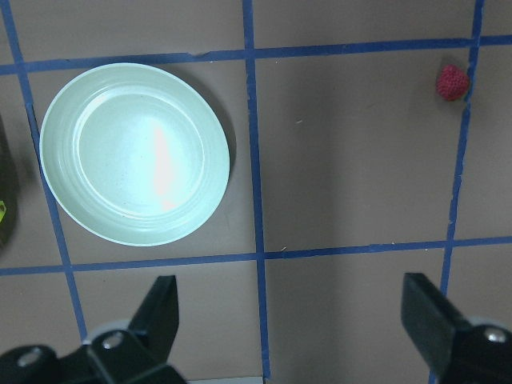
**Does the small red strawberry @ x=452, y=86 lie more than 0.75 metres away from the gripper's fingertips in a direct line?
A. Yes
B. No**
B. No

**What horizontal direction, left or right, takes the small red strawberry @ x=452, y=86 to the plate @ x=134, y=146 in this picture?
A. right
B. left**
B. left

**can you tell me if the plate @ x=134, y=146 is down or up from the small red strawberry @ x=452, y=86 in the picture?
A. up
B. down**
B. down

